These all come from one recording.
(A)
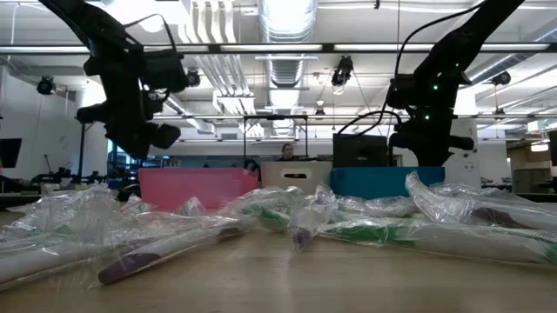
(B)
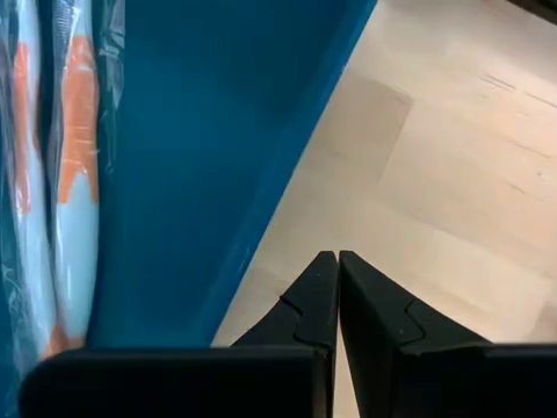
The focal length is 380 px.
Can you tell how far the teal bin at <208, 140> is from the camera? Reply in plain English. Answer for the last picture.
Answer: Around 14.9 centimeters.
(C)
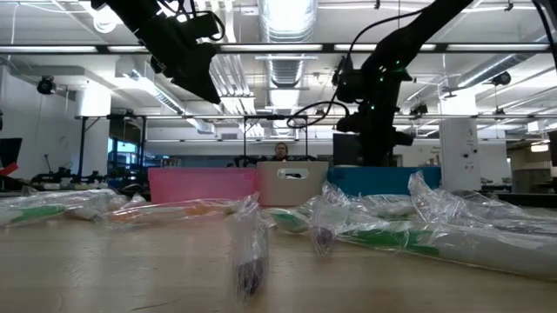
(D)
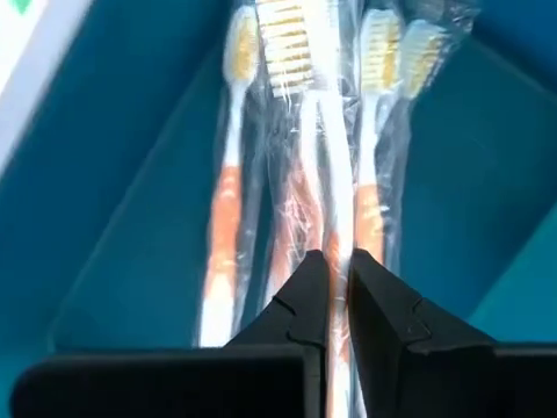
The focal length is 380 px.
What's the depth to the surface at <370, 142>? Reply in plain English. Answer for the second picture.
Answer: It's 15.0 centimeters away.
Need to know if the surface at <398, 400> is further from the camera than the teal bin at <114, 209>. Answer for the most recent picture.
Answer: Nope.
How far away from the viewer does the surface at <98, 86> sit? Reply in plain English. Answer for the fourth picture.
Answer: Roughly 13.0 centimeters.
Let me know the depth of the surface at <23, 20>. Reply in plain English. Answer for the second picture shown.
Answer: It's about 14.4 centimeters away.
